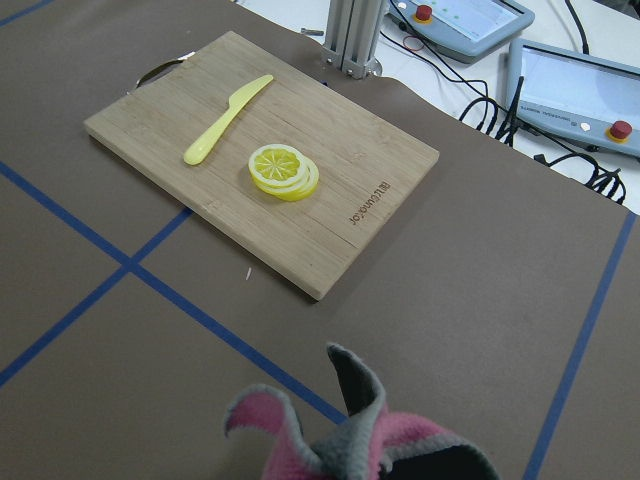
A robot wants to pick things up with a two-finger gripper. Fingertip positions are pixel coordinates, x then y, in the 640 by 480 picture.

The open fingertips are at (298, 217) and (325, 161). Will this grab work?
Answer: No

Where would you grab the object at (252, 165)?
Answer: [[240, 174], [326, 181]]

